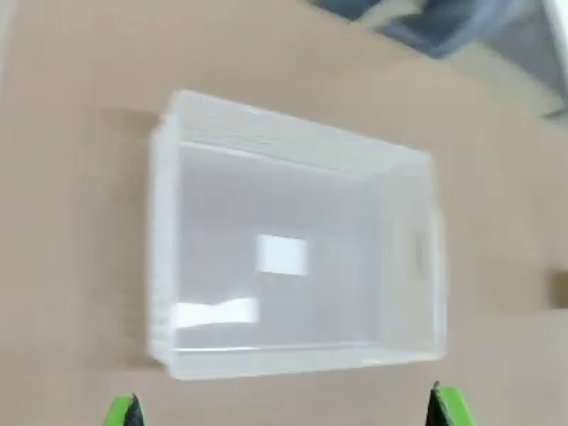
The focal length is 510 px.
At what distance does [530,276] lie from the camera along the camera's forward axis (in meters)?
0.746

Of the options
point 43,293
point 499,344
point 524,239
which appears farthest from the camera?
point 524,239

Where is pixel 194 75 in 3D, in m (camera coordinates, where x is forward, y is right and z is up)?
(0.469, -0.083, 0.130)

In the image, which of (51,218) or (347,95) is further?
(347,95)

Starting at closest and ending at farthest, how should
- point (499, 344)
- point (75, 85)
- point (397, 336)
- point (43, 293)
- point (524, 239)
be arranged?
1. point (43, 293)
2. point (75, 85)
3. point (397, 336)
4. point (499, 344)
5. point (524, 239)

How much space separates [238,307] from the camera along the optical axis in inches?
17.82

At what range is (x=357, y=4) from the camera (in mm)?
1339

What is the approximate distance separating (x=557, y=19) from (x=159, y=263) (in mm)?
1266

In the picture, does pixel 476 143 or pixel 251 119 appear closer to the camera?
pixel 251 119

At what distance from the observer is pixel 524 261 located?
741 millimetres

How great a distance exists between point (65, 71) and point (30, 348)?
229 mm

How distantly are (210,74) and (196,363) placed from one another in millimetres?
268

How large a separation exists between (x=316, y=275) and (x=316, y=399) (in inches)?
4.88

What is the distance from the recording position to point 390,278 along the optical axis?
0.550 metres

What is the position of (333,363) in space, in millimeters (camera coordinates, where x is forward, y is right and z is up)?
(416, 42, -125)

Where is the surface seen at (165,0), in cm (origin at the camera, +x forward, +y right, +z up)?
(46.5, -11.4, 20.9)

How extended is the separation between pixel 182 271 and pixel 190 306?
0.031 m

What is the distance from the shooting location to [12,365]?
1.105ft

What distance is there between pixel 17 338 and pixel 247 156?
26.5 centimetres

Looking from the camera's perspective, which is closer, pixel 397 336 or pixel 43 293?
pixel 43 293

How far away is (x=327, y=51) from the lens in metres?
0.576

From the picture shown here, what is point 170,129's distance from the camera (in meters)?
0.372

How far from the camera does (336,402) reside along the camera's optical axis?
493 mm
